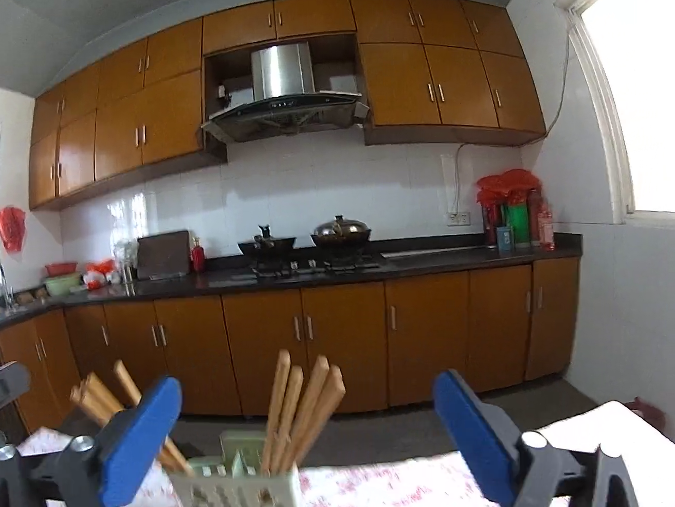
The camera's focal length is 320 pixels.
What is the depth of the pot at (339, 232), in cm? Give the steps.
Actual span ≈ 29.3 cm
Edges: (313, 232), (369, 228)
Span in pixels = √((369 - 313)² + (232 - 228)²) = 56 px
Depth = focal length × actual span / span in pixels = 320 × 29.3 / 56 = 167.4 cm
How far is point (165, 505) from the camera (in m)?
0.342
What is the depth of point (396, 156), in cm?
184.7
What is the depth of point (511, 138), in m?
1.556
